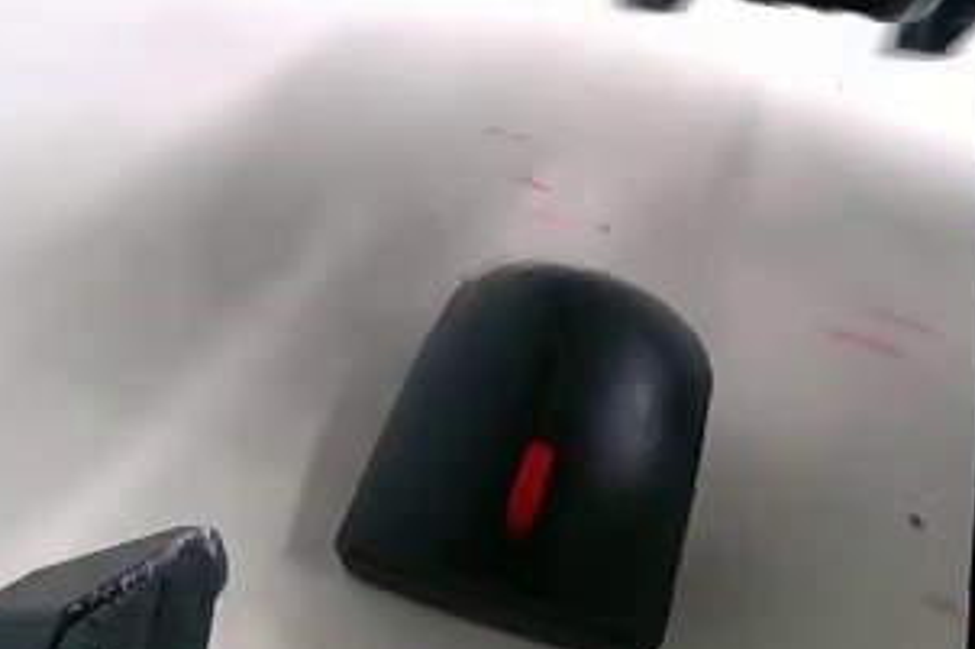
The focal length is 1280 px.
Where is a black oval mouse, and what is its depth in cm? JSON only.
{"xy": [521, 502], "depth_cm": 21.7}
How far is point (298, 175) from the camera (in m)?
0.328
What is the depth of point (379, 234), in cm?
31.5
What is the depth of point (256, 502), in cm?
23.1
